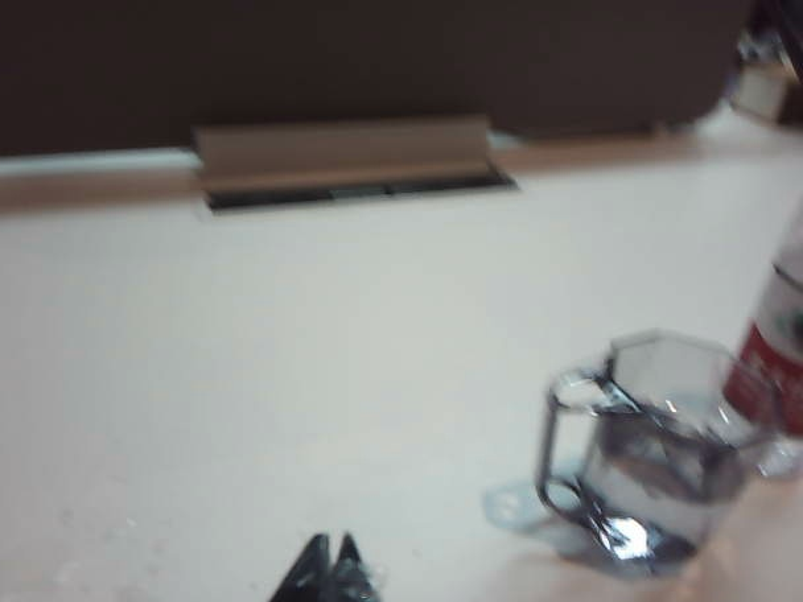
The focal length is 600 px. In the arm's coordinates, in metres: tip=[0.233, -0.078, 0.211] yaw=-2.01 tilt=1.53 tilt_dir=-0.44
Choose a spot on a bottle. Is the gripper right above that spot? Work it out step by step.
Bottle: pixel (771, 349)
Spot straight below the gripper: below the image
Offset right in the image ≈ 0.233 m
Offset up in the image ≈ 0.235 m
Image right, in the arm's axes = (cos(yaw), sin(yaw)) = (cos(-2.01), sin(-2.01)) = (-0.425, -0.905)
Image up, in the arm's axes = (-sin(yaw), cos(yaw)) = (0.905, -0.425)
Move = offset right × image right + offset up × image up = 0.233 × (-0.425, -0.905) + 0.235 × (0.905, -0.425) = (0.114, -0.311) m
Goal = tip + move = (0.233, -0.078) + (0.114, -0.311) = (0.347, -0.389) m
Distance to move = √(0.114² + (-0.311)²) = 0.331 m
Lined up (within 0.02 m)? 0.331 ≥ 0.02, so no
